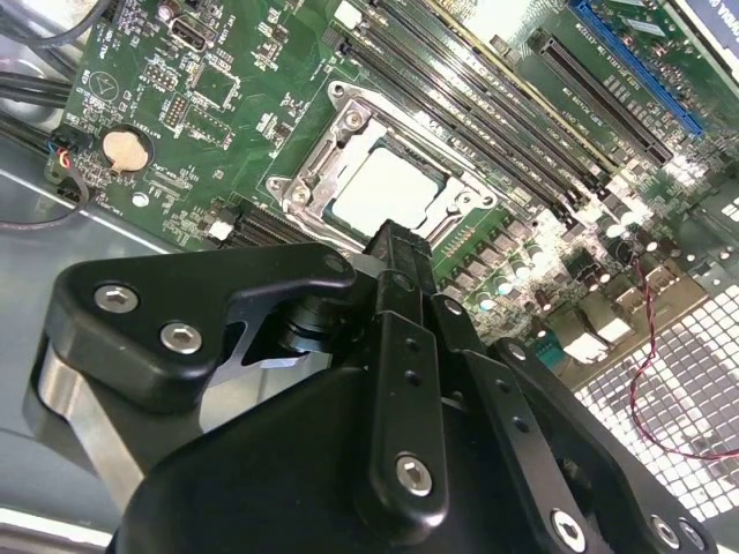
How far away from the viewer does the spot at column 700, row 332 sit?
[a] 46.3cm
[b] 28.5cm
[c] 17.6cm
[b] 28.5cm
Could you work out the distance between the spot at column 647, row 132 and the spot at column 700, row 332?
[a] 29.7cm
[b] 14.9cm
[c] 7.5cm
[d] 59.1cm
[b] 14.9cm
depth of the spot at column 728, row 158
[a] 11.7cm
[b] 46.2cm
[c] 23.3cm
[c] 23.3cm
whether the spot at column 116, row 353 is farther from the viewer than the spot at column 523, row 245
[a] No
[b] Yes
[a] No
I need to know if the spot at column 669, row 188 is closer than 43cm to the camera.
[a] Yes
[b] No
[a] Yes
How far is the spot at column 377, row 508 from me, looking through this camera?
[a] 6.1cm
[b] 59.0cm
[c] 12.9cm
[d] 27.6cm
[a] 6.1cm
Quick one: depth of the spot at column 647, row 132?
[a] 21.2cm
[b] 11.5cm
[a] 21.2cm
